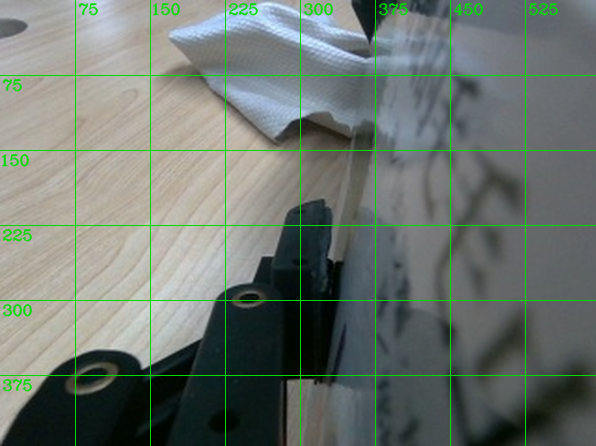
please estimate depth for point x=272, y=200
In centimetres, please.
It's about 19.7 centimetres away.
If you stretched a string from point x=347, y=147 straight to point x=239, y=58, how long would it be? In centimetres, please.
I'd say 9.1 centimetres.
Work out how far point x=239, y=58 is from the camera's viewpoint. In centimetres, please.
25.4 centimetres, roughly.
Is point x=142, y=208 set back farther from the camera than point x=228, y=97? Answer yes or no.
no
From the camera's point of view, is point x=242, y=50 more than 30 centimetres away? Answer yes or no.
no
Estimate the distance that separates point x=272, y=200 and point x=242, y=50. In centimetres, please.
It's about 11.0 centimetres.
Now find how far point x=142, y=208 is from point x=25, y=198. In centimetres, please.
Around 5.6 centimetres, point to point.
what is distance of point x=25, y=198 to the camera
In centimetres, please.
Close to 19.7 centimetres.
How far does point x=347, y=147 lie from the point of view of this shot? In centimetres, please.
Around 22.8 centimetres.
